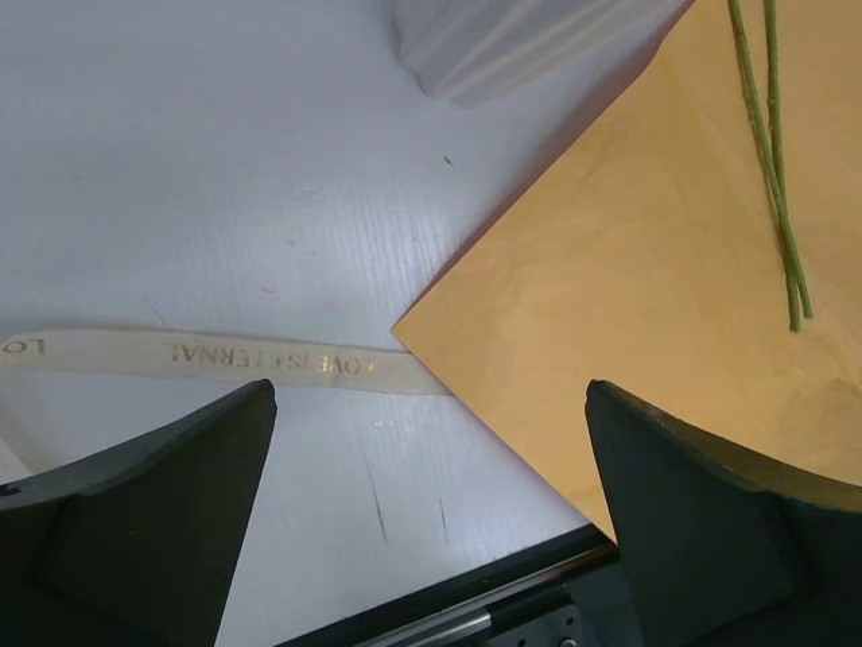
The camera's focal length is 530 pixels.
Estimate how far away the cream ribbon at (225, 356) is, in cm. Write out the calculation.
Actual size ≈ 2.4 cm
Edge pixels: (224, 381), (227, 338)
Size in the image = sqrt((227 - 224)^2 + (381 - 338)^2) = 43 px
Depth = focal length * actual size / size in the image = 530 * 2.4 / 43 = 29.6 cm
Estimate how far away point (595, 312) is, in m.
0.346
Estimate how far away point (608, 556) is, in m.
0.391
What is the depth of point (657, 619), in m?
0.102
